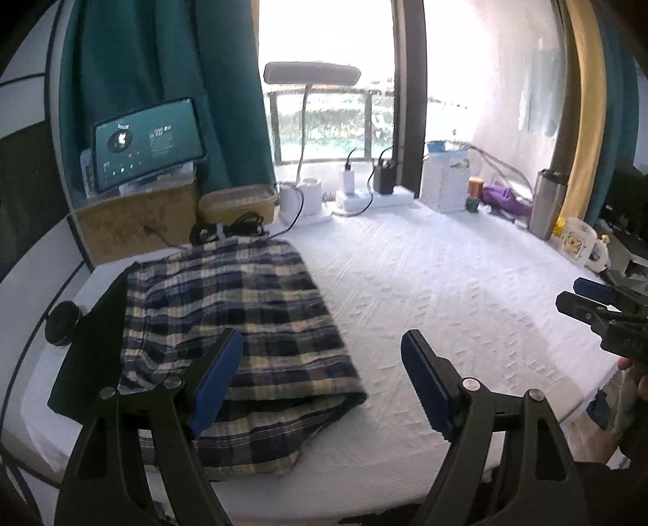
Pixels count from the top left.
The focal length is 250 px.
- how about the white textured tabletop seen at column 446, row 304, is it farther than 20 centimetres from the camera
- yes
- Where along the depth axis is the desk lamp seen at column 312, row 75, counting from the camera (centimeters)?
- 28.9 centimetres
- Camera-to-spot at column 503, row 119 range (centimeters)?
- 137.8 centimetres
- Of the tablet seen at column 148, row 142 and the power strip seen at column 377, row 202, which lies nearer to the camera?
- the tablet
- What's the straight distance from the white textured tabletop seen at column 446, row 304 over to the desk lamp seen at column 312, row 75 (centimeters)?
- 38.1 centimetres
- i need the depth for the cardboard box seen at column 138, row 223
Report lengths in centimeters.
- 37.2 centimetres
